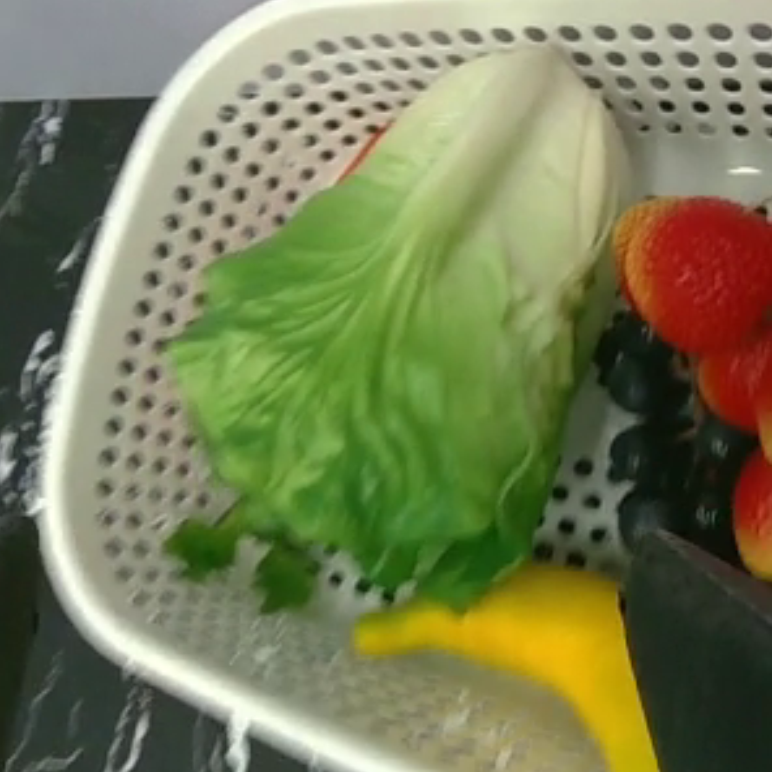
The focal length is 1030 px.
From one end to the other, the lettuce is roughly 7.8 inches.
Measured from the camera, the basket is 15.1 inches away.
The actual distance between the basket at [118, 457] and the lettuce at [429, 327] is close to 5.9 inches.
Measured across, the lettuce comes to 4.6 inches.
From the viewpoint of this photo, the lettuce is 11.2 inches away.
